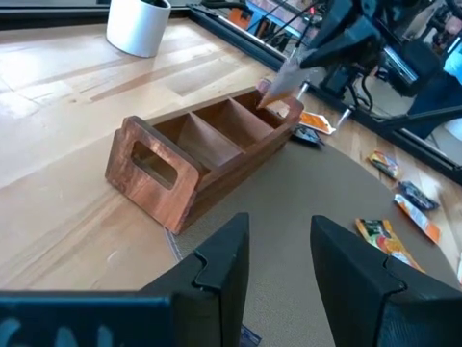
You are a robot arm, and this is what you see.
> The wooden box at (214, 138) - right of the hand or not? Reply YES or NO.
NO
> Along the approach direction, how far is the wooden box past the fingertips? Measure in inches. Leave out the unit.
7.1
